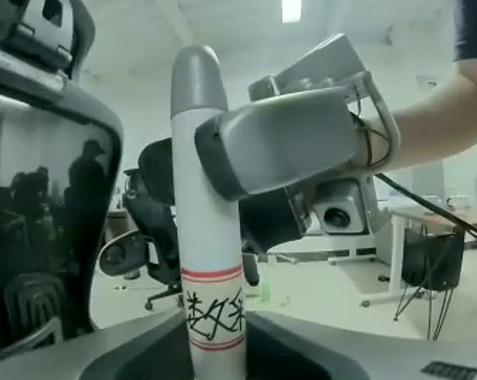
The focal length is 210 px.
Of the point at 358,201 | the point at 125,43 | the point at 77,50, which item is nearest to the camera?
the point at 358,201

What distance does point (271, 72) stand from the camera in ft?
8.126

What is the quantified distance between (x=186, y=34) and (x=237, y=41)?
745mm

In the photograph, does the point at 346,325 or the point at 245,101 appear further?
the point at 245,101

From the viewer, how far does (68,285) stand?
29.7 cm

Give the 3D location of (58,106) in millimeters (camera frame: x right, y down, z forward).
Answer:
(-221, -109, 205)

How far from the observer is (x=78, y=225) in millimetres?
314

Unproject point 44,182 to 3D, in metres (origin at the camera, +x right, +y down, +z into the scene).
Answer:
(-0.274, -0.013, 0.235)

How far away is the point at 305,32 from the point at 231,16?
99.8cm

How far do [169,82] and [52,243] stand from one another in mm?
2939

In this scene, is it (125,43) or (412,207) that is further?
(125,43)

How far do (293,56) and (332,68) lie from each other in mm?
2898

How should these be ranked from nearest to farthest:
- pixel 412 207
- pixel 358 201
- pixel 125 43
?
1. pixel 358 201
2. pixel 412 207
3. pixel 125 43

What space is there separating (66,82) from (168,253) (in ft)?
4.041

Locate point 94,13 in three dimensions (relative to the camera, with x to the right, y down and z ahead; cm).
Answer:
(-144.9, -189.1, 157.5)

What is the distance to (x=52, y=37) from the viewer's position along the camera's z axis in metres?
0.144

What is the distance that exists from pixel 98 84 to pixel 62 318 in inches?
147.66

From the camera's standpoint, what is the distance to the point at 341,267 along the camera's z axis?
2.163 meters

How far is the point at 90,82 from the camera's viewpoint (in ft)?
8.702

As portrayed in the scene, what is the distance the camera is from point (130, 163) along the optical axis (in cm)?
274.9

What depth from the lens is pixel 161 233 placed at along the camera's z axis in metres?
1.282

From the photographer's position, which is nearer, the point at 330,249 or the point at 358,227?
the point at 358,227

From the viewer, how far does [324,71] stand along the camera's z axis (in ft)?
0.419
